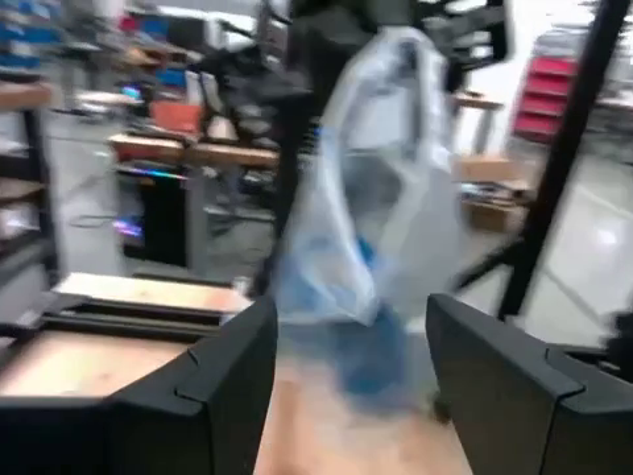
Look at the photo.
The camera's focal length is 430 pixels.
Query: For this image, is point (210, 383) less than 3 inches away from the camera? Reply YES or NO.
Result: YES
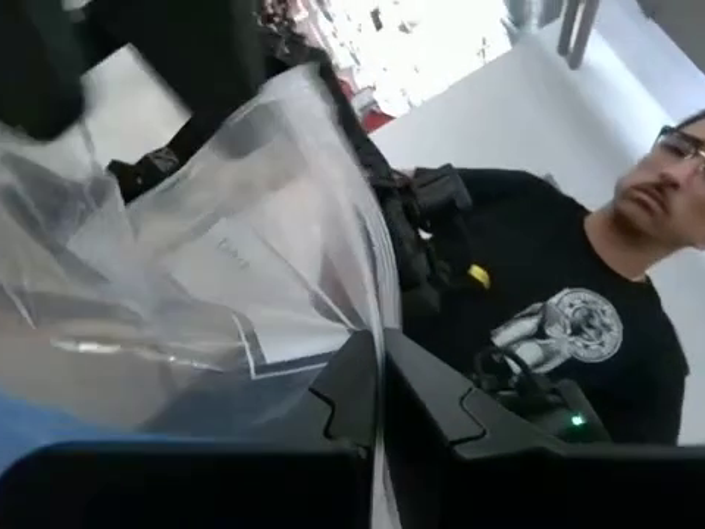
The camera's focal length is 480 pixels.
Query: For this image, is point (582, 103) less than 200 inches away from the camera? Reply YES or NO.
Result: YES
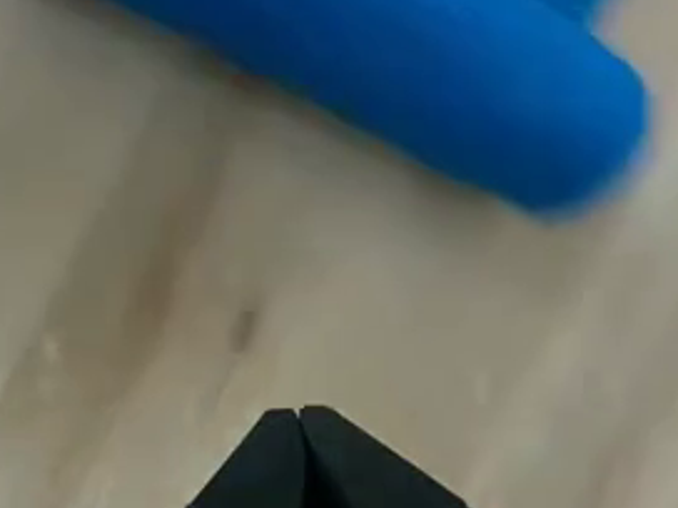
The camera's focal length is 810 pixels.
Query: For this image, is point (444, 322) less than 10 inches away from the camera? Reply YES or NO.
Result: YES
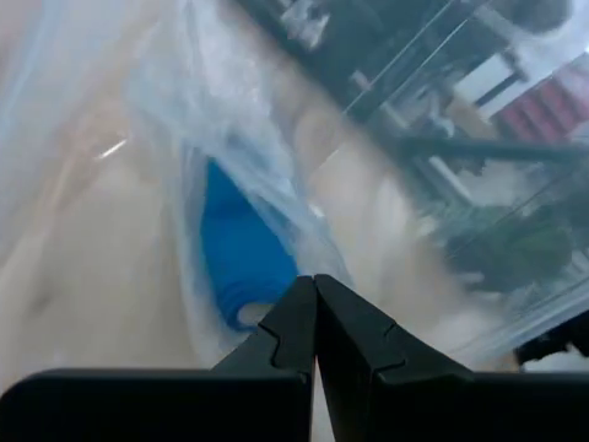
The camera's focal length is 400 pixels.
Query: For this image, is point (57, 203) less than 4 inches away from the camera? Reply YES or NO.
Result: NO
